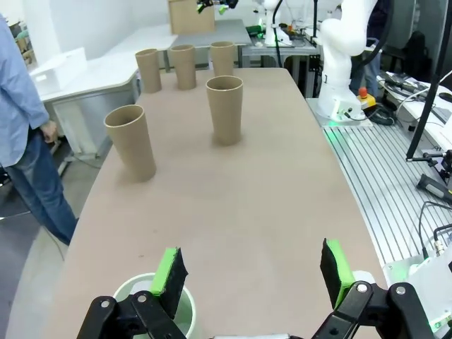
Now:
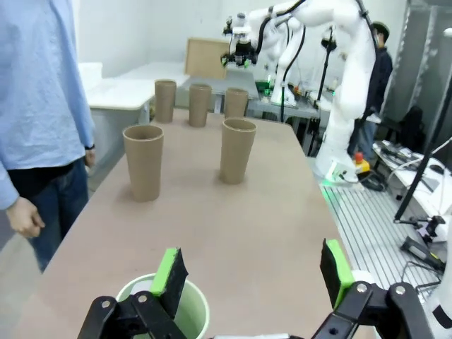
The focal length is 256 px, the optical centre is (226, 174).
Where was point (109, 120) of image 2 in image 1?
[106, 98]
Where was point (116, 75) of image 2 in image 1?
[104, 51]
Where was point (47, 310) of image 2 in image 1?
[67, 313]
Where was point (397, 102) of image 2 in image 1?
[397, 29]
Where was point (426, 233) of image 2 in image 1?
[442, 168]
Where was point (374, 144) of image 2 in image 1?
[378, 76]
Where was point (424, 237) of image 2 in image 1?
[440, 173]
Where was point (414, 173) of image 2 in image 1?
[423, 104]
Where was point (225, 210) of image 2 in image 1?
[224, 175]
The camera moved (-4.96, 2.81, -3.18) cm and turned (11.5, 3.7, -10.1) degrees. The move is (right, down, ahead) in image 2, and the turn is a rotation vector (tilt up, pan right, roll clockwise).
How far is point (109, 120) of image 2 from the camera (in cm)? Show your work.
Match in image 1: (106, 98)
Lens distortion: too large to triangulate
Estimated depth: about 237.7 cm
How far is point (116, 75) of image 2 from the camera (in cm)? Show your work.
Match in image 1: (104, 51)
Lens distortion: too large to triangulate
Estimated depth: about 234.2 cm
